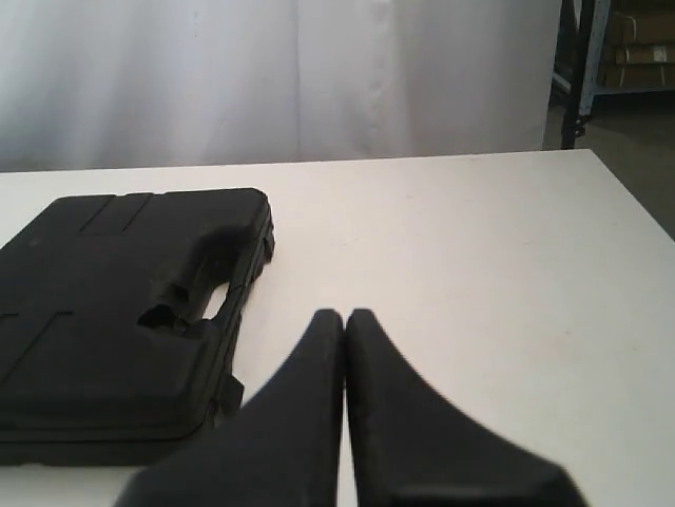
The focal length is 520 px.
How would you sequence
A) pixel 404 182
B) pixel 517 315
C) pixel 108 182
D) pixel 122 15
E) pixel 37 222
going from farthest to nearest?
pixel 122 15 → pixel 108 182 → pixel 404 182 → pixel 37 222 → pixel 517 315

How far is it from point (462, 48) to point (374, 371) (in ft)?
2.873

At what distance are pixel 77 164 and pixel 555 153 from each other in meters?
0.796

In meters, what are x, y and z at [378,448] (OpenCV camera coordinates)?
(0.005, 0.026, 0.063)

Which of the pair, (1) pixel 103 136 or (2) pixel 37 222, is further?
(1) pixel 103 136

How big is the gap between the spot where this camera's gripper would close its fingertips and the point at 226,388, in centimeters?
24.6

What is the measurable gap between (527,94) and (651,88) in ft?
10.321

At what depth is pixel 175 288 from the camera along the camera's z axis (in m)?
0.389

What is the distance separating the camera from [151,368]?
31.3cm

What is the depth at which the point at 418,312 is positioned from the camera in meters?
0.434

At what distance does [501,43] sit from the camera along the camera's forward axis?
87.3 centimetres

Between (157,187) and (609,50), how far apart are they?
3.389 meters

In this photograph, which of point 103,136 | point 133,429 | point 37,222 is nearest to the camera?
point 133,429

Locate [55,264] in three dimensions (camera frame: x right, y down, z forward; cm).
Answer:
(-22.5, 2.7, 42.0)

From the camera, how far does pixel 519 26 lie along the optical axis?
2.830 feet

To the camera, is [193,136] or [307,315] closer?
[307,315]

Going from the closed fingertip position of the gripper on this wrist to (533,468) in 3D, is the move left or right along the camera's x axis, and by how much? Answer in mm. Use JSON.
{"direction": "right", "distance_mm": 20}

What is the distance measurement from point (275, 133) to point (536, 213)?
0.508 meters

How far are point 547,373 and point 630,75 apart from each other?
12.037 feet

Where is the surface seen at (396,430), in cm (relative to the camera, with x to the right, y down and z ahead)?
(0.8, 2.6, 6.8)

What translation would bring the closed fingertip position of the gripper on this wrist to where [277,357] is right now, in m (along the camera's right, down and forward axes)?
(-0.046, 0.063, 0.277)

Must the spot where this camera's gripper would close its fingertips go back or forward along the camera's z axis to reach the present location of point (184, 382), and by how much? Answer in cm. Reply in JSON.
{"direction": "forward", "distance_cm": 18.5}

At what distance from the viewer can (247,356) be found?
0.400 meters

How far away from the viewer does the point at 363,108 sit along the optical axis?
35.85 inches

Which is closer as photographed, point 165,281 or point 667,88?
point 165,281

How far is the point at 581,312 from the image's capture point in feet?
1.384

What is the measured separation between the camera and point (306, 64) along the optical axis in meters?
0.876
